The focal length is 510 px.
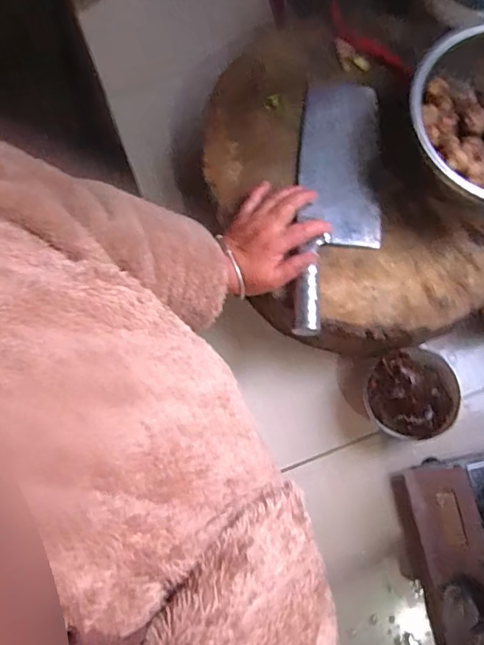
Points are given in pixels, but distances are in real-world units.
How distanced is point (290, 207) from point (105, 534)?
42.7cm

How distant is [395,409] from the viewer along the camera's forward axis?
616 mm

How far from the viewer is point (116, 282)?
12.32 inches

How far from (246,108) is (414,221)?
0.247 meters

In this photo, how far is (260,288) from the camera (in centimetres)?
56.5

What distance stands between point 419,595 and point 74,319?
57.1 centimetres

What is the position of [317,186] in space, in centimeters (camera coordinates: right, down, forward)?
(9.0, -16.2, 60.2)

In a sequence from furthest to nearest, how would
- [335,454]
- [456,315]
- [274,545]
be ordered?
[335,454] > [456,315] > [274,545]

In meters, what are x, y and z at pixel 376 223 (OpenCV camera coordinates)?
(0.158, -0.117, 0.596)

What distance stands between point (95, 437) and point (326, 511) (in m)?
0.471

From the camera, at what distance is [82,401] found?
24.4 cm

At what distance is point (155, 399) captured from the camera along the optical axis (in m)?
0.282

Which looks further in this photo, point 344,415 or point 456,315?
point 344,415

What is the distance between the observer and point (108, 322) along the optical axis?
0.301m

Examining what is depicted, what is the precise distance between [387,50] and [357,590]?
2.229 feet

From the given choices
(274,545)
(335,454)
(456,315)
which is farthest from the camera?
(335,454)

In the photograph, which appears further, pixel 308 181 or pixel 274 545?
pixel 308 181

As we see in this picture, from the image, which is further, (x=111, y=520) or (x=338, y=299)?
(x=338, y=299)

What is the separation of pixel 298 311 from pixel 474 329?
0.274 metres

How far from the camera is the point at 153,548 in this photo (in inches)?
8.58

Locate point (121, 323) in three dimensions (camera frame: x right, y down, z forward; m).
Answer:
(-0.074, 0.001, 0.309)

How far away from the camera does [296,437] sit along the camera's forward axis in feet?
2.185

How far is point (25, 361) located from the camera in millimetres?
236
